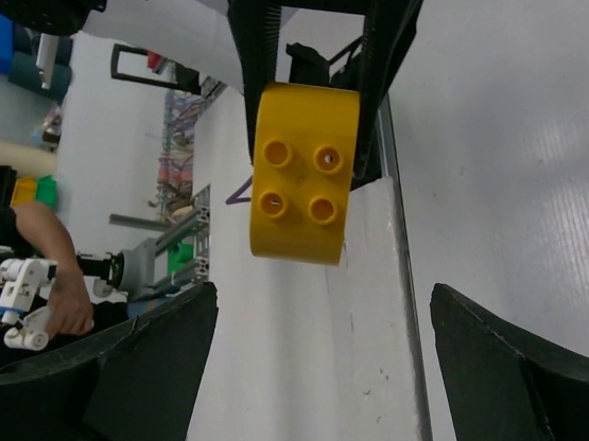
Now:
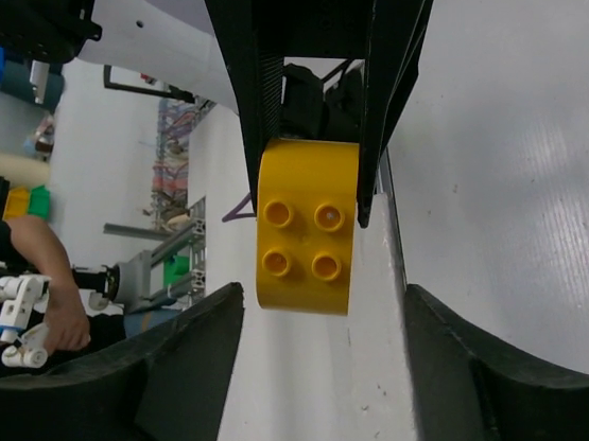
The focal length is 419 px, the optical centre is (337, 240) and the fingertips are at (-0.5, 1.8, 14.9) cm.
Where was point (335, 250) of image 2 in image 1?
[333, 194]
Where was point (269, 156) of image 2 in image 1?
[268, 96]
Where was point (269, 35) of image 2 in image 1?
out of view
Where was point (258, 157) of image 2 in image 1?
[257, 96]
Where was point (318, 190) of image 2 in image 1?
[318, 132]
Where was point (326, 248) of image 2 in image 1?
[324, 191]
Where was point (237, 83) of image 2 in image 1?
[239, 17]
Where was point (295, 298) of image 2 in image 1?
[290, 244]
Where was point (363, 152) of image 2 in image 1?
[364, 97]
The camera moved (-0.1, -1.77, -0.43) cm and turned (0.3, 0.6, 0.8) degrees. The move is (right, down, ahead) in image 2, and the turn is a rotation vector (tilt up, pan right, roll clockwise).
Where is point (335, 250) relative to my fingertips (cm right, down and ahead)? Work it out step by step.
In image 1: (333, 194)
Lens distortion: small
Without the rotation = (333, 194) rotated by (-0.3, -0.6, -0.8) degrees = (328, 196)
Disparity in y = 196 − 250 = -54 px
Pixels from centre = 196 − 240 = -44 px
Depth = (focal length × move down − pixels from centre × move ahead) ÷ disparity = (419 × (-1.77) − (-44) × (-0.43)) ÷ (-54) = (-741.63 − 18.92) ÷ (-54) = -760.55 ÷ (-54) = 14.1 cm
Right of the camera = (x − centre x) × depth ÷ focal length = (335 − 337) × 14.1 ÷ 419 = -0.1 cm
Down from the camera = (y − centre y) × depth ÷ focal length = (250 − 240) × 14.1 ÷ 419 = 0.3 cm
Offset = (right, down, depth) − fingertips = (-0.1, 0.3, 14.1) − (-0.5, 1.8, 14.9) = (0.4, -1.5, -0.8) cm
Between the fingers? maybe
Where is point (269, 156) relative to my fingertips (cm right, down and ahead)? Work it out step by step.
In image 1: (268, 96)
Lens distortion: small
Without the rotation = (268, 96) rotated by (-0.3, -0.6, -0.8) degrees = (262, 99)
Disparity in y = 99 − 156 = -57 px
Pixels from centre = 99 − 240 = -141 px
Depth = (focal length × move down − pixels from centre × move ahead) ÷ disparity = (419 × (-1.77) − (-141) × (-0.43)) ÷ (-57) = (-741.63 − 60.63) ÷ (-57) = -802.26 ÷ (-57) = 14.1 cm
Right of the camera = (x − centre x) × depth ÷ focal length = (269 − 337) × 14.1 ÷ 419 = -2.3 cm
Down from the camera = (y − centre y) × depth ÷ focal length = (156 − 240) × 14.1 ÷ 419 = -2.8 cm
Offset = (right, down, depth) − fingertips = (-2.3, -2.8, 14.1) − (-0.5, 1.8, 14.9) = (-1.8, -4.6, -0.8) cm
Between the fingers? no
